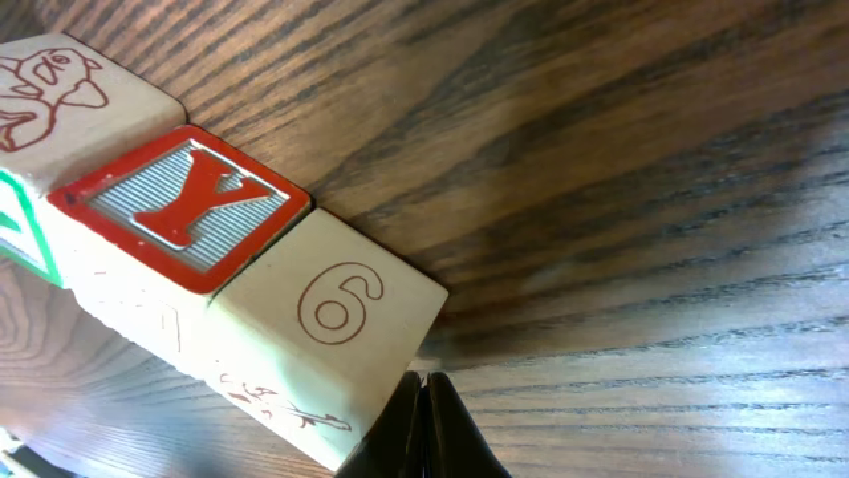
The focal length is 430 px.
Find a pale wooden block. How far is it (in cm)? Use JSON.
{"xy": [320, 319], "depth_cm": 7.4}
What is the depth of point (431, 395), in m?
0.079
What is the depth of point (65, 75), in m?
0.082
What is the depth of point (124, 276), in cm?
7.6
